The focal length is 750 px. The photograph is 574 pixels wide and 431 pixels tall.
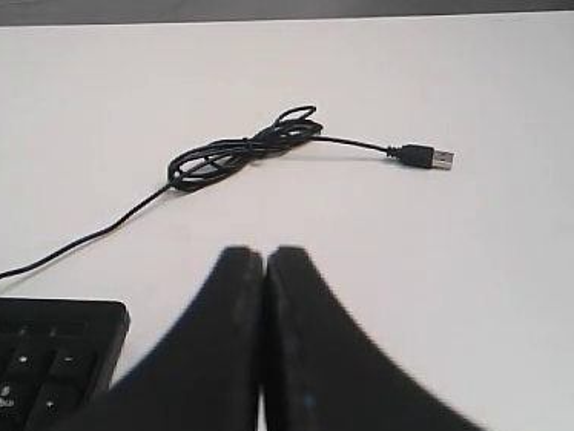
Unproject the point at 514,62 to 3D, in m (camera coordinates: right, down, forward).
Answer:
(0.172, -0.116, 0.571)

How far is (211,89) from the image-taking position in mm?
562

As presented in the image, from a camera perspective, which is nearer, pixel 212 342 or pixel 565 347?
pixel 212 342

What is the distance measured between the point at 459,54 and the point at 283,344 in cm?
53.6

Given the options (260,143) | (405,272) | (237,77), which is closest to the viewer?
(405,272)

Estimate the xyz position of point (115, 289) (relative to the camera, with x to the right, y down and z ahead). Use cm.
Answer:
(-8.8, 3.8, 39.4)

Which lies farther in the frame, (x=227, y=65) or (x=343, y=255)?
(x=227, y=65)

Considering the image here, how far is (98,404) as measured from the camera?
0.073m

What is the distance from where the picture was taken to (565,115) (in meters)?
0.508

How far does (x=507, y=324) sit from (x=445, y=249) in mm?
57

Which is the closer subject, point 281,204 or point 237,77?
point 281,204

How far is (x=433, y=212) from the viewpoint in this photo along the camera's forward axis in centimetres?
43.2

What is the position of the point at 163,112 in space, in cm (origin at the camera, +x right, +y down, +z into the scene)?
(-8.9, -7.4, 53.9)

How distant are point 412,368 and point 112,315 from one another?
138 millimetres

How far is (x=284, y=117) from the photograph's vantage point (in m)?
0.511

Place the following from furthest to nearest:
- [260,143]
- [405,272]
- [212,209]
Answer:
[260,143] → [212,209] → [405,272]

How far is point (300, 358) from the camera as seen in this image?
0.273 feet

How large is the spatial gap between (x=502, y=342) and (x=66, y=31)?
0.481 meters

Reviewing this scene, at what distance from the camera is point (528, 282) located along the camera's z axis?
38.6 cm

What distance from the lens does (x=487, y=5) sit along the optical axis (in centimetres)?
105.4

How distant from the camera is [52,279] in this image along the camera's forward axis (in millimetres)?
402

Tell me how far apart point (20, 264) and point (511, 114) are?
0.327 metres
